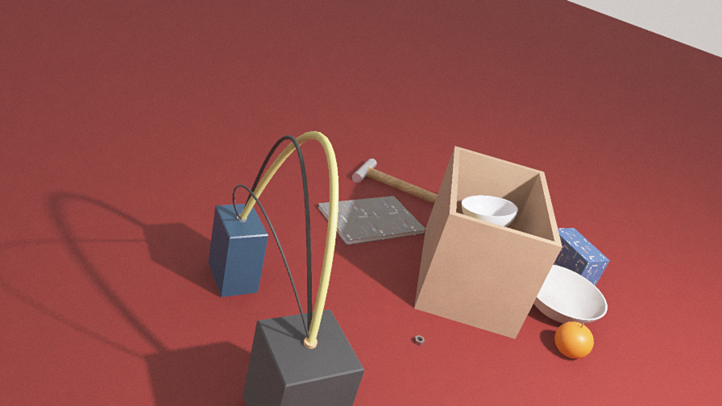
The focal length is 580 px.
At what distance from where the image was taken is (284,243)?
1.185 metres

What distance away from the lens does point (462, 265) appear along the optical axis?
1.043 m

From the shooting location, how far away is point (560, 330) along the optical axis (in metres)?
1.082

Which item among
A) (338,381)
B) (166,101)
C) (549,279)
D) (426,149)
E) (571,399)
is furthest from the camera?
(426,149)

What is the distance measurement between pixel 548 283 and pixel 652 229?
0.583 meters

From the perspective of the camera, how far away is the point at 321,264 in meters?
1.155

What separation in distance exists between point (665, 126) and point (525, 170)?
5.549 feet

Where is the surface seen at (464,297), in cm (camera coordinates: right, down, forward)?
(19.2, 17.6, 107.6)

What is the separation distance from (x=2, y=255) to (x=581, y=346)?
102.2 centimetres

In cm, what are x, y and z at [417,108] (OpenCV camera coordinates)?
(19.7, -33.3, 203.6)

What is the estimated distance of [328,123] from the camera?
5.729 feet

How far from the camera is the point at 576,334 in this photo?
1061 mm

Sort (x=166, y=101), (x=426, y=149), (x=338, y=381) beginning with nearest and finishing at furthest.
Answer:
(x=338, y=381)
(x=166, y=101)
(x=426, y=149)

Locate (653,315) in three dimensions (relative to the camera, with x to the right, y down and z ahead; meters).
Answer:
(0.648, 0.249, 1.280)

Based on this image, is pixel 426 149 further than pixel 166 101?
Yes

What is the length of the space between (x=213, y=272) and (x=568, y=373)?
2.196ft

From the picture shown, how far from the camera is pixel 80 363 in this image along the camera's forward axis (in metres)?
0.830

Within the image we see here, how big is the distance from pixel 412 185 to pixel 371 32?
1503 mm

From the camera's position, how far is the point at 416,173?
1599mm

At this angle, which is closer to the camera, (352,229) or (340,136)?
(352,229)

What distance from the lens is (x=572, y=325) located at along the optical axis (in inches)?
42.36

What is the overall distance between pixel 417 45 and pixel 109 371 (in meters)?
2.264
